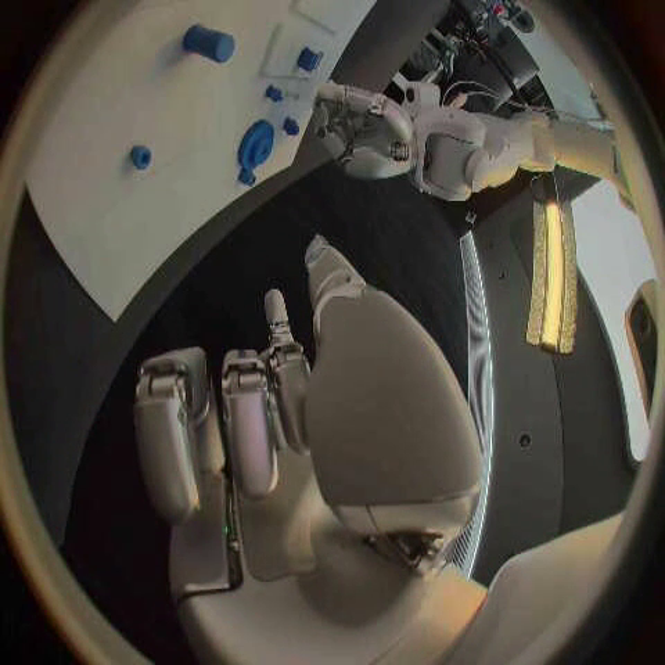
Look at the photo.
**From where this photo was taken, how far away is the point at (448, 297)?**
Approximately 144 centimeters

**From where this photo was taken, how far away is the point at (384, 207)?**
Approximately 127 centimeters

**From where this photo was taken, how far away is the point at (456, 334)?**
Approximately 136 centimeters

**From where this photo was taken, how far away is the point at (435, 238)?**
Approximately 163 centimeters

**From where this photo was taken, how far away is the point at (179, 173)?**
Approximately 12 centimeters

